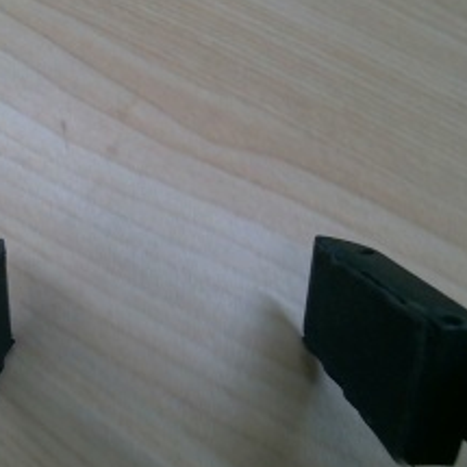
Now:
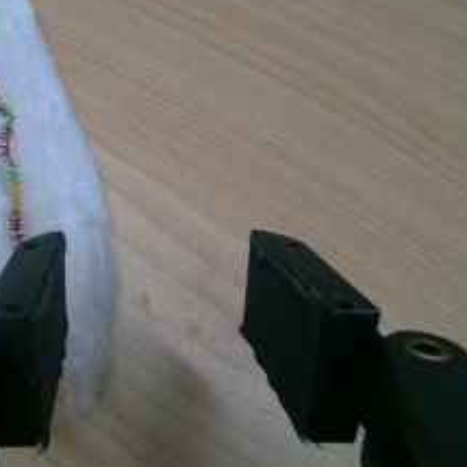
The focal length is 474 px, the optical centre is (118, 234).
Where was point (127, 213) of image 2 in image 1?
[49, 53]
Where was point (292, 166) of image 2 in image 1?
[225, 1]
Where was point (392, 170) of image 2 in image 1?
[332, 0]
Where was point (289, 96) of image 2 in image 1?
out of view
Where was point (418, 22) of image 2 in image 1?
out of view
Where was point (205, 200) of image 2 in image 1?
[131, 37]
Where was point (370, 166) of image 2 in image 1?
out of view
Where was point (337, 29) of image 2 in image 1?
out of view
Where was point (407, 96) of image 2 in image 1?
out of view
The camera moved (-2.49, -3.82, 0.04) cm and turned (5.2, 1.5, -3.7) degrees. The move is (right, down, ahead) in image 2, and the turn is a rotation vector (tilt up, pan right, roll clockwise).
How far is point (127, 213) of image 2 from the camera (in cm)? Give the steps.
In image 1: (49, 53)
Lens distortion: small
With the camera's turn undone = (49, 53) rotated by (-5.2, -1.5, 3.7) degrees = (49, 96)
Shift in y = 96 − 213 = -117 px
Pixels from centre = 96 − 234 = -138 px
Depth = (focal length × move down − pixels from centre × move ahead) ÷ shift = (474 × (-3.82) − (-138) × 0.04) ÷ (-117) = (-1810.68 − (-5.52)) ÷ (-117) = -1805.16 ÷ (-117) = 15.4 cm
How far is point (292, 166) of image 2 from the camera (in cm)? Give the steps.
In image 1: (225, 1)
Lens distortion: small
With the camera's turn undone = (225, 1) rotated by (-5.2, -1.5, 3.7) degrees = (221, 60)
Shift in y = 60 − 166 = -106 px
Pixels from centre = 60 − 234 = -174 px
Depth = (focal length × move down − pixels from centre × move ahead) ÷ shift = (474 × (-3.82) − (-174) × 0.04) ÷ (-106) = (-1810.68 − (-6.96)) ÷ (-106) = -1803.72 ÷ (-106) = 17.0 cm
